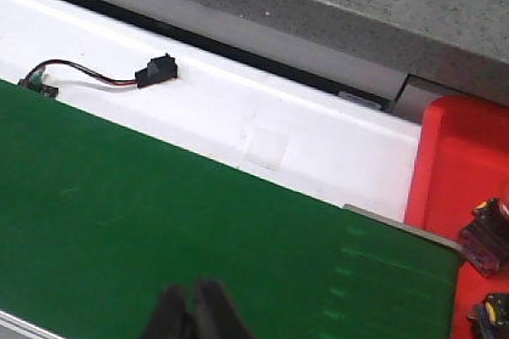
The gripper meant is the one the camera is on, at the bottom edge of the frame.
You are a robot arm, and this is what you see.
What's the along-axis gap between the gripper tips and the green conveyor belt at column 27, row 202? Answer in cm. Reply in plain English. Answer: Measured along the approach axis, the fingertips are short of the green conveyor belt at column 27, row 202 by 23.9 centimetres.
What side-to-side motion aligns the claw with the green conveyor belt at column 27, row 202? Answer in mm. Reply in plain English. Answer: The TCP must translate sideways to align with the green conveyor belt at column 27, row 202, by 103 millimetres left.
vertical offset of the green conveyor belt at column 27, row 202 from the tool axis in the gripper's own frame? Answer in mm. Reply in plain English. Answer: The gripper's vertical error to the green conveyor belt at column 27, row 202, expressed in its own frame, is 79 millimetres down.
